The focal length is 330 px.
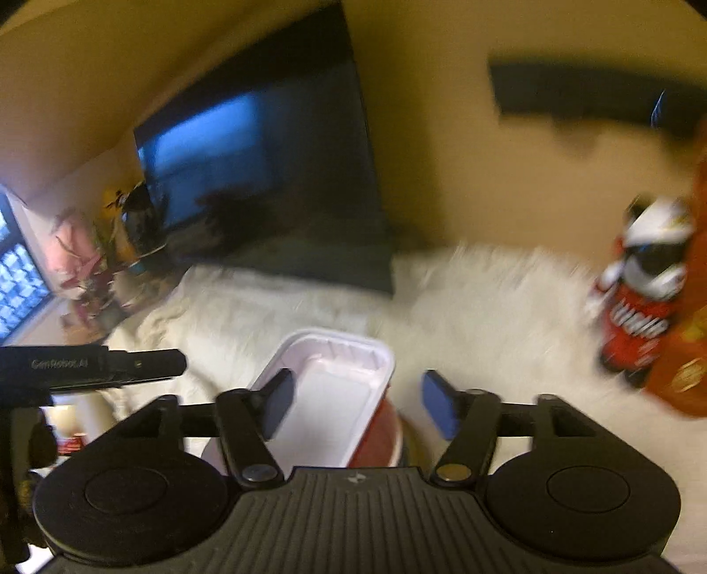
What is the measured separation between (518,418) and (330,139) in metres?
0.40

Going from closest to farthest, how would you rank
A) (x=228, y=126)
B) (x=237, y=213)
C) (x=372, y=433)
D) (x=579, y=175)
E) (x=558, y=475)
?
(x=558, y=475), (x=372, y=433), (x=579, y=175), (x=228, y=126), (x=237, y=213)

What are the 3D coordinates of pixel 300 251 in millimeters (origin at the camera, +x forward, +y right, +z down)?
(552, -96, -77)

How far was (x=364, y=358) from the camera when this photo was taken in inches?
11.83

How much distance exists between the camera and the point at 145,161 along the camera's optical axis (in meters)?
0.70

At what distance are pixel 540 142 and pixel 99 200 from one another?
175.9 cm

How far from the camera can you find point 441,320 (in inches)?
18.95

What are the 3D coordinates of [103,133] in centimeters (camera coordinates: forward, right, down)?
(83.1, -93.2, -59.9)

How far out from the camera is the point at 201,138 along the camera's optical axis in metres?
0.53

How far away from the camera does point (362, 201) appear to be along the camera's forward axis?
42.6cm

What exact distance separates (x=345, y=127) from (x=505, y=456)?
0.44 meters

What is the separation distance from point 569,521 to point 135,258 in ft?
4.12

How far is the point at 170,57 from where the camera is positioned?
492 millimetres

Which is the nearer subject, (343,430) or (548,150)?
(343,430)

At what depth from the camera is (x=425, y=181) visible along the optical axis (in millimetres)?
489

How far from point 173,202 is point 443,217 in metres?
0.65

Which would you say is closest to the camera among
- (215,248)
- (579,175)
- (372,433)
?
(372,433)

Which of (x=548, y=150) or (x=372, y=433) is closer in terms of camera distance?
(x=372, y=433)

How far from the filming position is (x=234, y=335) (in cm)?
58.8

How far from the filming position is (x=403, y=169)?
498mm

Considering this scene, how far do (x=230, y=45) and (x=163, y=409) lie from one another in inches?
27.48

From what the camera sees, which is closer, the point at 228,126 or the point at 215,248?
the point at 228,126

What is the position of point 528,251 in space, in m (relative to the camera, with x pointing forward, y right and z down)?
(0.435, 0.251, -0.065)
